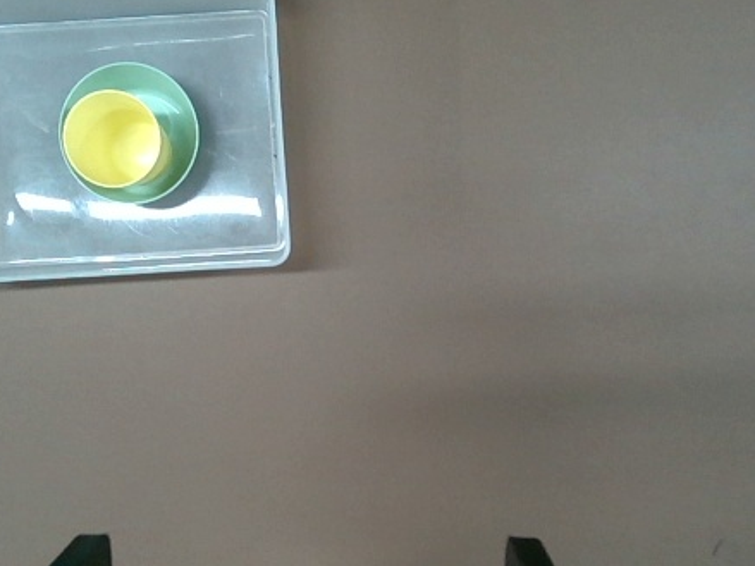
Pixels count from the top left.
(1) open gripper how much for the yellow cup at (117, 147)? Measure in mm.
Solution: ~80 mm
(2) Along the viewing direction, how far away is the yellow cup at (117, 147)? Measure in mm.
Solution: ~556 mm
